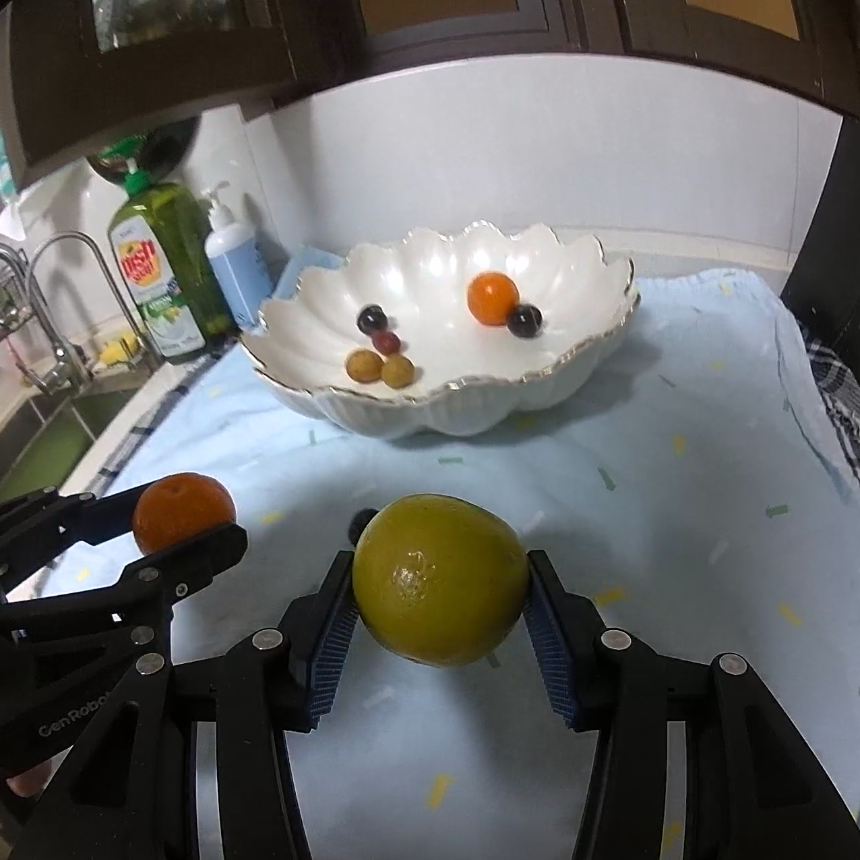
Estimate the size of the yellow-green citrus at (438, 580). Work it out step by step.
Physical span ~ 4.4 cm
Endpoints: (352, 586), (529, 574)
Apparent span = sqrt((529 - 352)**2 + (586 - 574)**2) = 177 px
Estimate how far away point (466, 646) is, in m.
0.09
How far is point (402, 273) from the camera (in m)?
0.39
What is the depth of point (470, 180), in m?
0.35
